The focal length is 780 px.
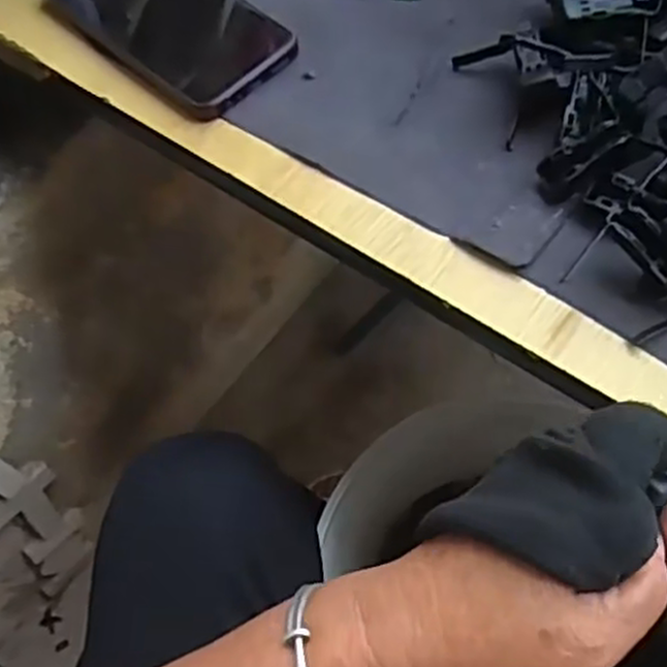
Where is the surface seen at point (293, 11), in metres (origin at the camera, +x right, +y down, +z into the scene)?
(-0.022, -0.194, 0.505)

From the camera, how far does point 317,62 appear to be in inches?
18.87

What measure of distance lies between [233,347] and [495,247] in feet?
1.868

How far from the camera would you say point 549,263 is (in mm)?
386

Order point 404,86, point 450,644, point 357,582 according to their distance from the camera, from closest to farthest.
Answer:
point 450,644 < point 357,582 < point 404,86

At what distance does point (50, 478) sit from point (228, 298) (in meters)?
0.259

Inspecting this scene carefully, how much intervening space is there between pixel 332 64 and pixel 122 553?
305 millimetres

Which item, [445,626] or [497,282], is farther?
[497,282]

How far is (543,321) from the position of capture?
14.78 inches

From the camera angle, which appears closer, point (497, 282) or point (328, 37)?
point (497, 282)

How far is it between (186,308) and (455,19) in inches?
17.23

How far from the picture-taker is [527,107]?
0.432 m

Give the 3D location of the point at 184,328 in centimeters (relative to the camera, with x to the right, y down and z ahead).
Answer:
(-15.2, -0.3, 84.1)

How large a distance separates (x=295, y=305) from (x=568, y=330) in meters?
0.624

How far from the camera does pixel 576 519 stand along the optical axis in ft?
0.734

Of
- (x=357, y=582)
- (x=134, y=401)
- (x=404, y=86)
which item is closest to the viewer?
(x=357, y=582)

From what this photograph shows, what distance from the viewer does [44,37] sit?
523 millimetres

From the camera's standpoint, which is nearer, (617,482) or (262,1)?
(617,482)

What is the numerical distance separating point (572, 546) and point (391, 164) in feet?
0.879

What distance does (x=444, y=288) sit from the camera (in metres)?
0.393

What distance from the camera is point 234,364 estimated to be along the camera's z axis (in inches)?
37.00

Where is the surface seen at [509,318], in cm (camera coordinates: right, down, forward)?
(8.6, -0.7, 37.8)

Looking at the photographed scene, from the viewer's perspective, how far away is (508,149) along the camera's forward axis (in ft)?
1.406
